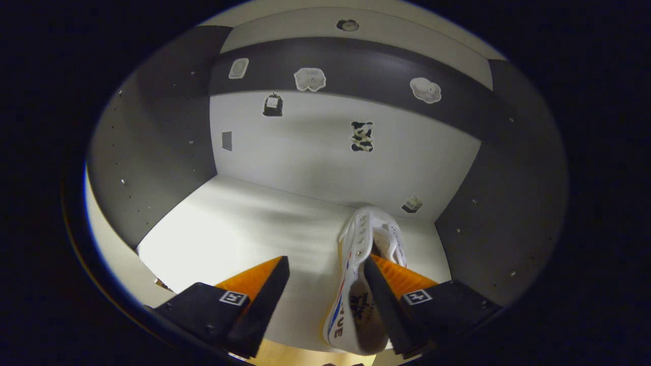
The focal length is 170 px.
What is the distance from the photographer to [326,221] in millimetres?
259

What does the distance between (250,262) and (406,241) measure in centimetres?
23.6

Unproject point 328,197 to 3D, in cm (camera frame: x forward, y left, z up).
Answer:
(30.0, -0.3, -2.2)

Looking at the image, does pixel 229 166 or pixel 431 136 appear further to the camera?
pixel 229 166

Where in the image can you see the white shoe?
(363, 284)

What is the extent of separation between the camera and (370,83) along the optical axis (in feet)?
0.58

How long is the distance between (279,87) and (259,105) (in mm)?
48

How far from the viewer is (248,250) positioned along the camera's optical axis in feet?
0.60

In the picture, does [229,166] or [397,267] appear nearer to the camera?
[397,267]

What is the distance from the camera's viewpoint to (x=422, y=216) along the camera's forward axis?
0.28 meters

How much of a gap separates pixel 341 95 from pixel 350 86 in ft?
0.07

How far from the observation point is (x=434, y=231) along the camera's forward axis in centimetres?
26.0

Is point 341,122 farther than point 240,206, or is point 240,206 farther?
point 240,206

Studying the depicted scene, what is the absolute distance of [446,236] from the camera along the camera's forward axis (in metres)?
0.23

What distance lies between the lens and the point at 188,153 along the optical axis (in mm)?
215

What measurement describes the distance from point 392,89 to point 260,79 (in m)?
0.20

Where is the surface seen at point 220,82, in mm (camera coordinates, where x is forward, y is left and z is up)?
(193, 199, 224)

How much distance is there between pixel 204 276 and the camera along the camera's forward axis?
127 mm
